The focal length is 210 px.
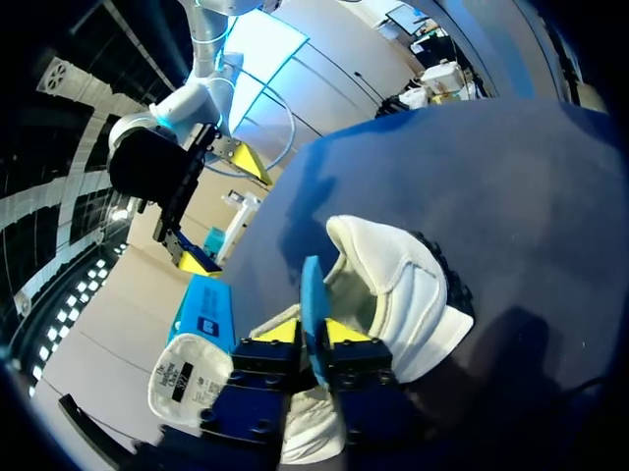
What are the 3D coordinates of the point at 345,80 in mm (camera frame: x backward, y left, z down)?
(-1744, -356, -1728)

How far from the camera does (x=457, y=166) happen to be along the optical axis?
19.1cm

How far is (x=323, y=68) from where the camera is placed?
1.623 m

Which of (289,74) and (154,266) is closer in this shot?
(289,74)

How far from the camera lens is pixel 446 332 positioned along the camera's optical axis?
11.2 centimetres

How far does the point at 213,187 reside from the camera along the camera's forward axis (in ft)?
6.766

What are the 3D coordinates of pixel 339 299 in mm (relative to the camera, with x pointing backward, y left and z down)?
(-147, -20, 44)

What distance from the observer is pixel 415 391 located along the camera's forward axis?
0.120 metres

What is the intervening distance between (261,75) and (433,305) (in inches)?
67.89

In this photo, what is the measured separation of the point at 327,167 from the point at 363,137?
0.122m

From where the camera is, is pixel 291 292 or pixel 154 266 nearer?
pixel 291 292

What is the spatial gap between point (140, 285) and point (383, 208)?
280.8 cm

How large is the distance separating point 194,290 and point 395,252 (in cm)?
57.6

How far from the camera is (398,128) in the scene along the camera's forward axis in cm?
33.4

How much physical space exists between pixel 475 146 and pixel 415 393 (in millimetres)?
272

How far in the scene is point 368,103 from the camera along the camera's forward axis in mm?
1927

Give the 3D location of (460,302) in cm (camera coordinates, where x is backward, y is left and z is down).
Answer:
(-12.1, -11.0, 4.6)

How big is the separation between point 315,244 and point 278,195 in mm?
454

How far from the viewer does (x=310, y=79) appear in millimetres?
1593

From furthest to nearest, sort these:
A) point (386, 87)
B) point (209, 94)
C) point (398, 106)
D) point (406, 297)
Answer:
point (386, 87) > point (398, 106) > point (209, 94) > point (406, 297)

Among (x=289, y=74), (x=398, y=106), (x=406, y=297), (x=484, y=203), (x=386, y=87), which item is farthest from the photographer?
(x=386, y=87)

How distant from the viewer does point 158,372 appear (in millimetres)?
96

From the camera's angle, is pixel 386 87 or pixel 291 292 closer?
pixel 291 292
